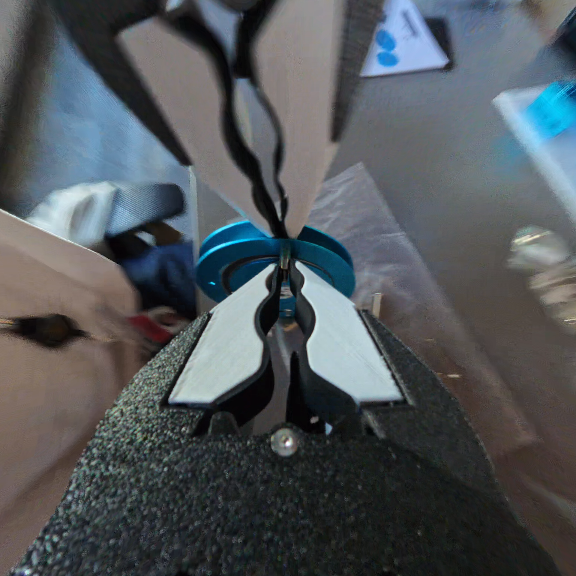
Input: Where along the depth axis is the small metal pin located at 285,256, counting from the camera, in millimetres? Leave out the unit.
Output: 138
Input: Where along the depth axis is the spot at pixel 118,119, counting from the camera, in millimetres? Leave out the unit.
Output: 1382
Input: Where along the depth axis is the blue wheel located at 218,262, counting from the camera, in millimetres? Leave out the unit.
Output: 155
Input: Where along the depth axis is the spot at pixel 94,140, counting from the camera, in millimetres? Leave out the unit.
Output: 1335
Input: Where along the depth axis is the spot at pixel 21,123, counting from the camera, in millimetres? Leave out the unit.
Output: 1383
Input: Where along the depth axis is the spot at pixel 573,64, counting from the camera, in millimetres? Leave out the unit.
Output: 366
